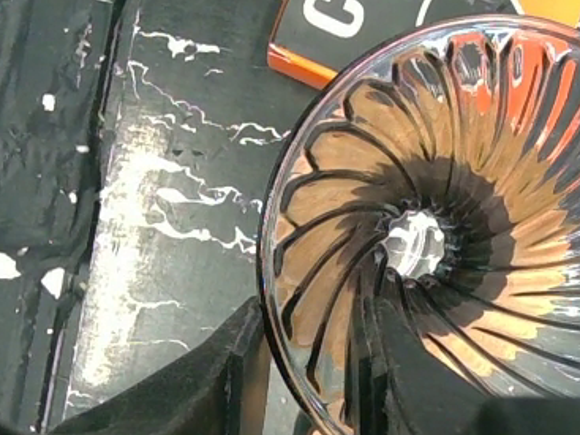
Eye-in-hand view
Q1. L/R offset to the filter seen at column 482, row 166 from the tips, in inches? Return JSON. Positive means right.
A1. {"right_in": 1.9}

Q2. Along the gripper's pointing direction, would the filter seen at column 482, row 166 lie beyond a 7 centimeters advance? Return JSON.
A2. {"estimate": false}

